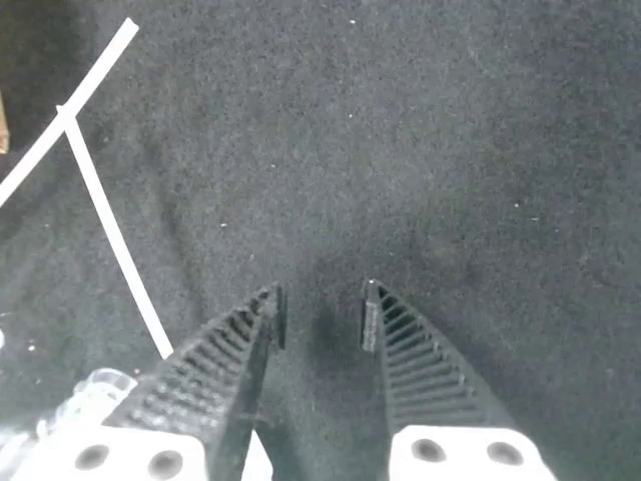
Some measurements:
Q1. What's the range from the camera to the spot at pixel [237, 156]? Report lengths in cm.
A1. 14.0 centimeters

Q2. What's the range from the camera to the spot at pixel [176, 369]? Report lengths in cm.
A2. 9.6 centimeters

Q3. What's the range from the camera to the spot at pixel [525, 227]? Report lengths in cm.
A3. 13.6 centimeters

